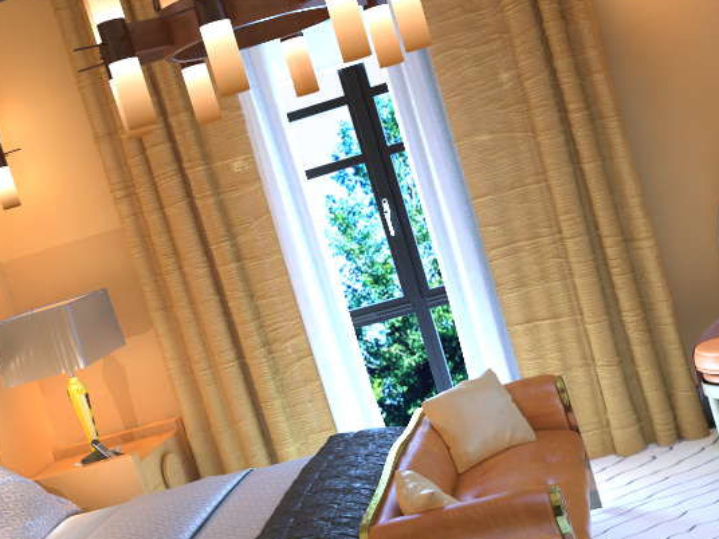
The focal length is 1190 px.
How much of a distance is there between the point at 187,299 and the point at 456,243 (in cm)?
133

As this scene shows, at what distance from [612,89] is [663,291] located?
939 millimetres

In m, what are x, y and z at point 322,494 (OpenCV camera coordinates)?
(-0.13, 0.78, 4.08)

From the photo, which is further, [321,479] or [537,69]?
[537,69]

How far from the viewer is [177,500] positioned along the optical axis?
461 cm

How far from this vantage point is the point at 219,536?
413 centimetres

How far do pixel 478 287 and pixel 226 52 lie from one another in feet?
8.25

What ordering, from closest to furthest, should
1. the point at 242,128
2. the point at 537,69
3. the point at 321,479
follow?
the point at 321,479 < the point at 537,69 < the point at 242,128

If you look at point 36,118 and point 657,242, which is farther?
point 36,118

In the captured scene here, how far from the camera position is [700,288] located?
5.54 meters

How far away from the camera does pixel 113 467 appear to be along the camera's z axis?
542cm

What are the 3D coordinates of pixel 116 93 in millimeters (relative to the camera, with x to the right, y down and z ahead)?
(-788, -570, 3888)

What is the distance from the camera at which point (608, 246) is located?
537 cm

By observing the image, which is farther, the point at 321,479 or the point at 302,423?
the point at 302,423

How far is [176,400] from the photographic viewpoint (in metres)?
5.86

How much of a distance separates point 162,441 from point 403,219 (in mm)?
1619

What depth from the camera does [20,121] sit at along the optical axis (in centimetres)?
600

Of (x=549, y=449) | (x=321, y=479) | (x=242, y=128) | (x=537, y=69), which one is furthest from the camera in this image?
(x=242, y=128)

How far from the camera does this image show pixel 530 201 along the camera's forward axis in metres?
5.49

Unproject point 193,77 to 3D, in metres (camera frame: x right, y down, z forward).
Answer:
(-0.58, -0.67, 4.18)

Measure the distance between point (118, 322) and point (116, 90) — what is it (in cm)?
238

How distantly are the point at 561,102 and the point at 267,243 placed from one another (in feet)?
5.00

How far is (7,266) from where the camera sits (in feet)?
20.1
